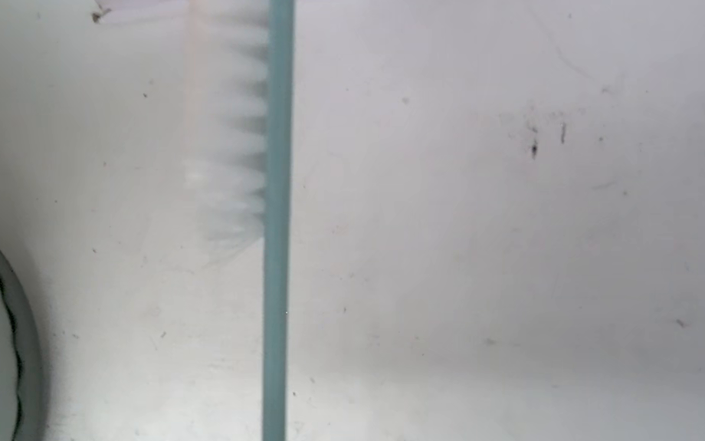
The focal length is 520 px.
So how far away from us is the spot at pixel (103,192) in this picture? 0.239 m
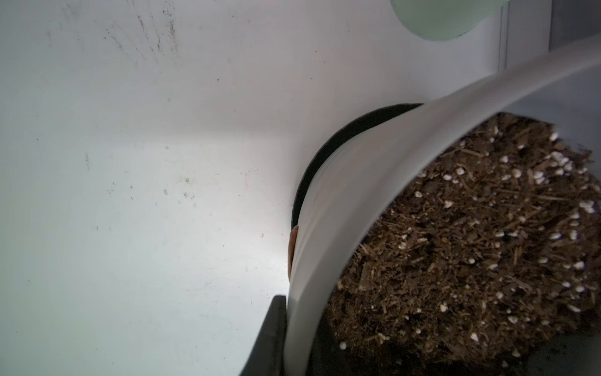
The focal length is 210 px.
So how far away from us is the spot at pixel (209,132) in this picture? 0.221 m
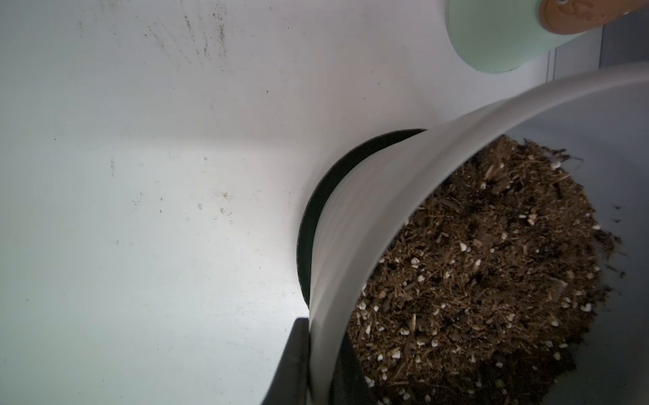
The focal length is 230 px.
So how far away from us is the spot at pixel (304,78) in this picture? 0.219 m
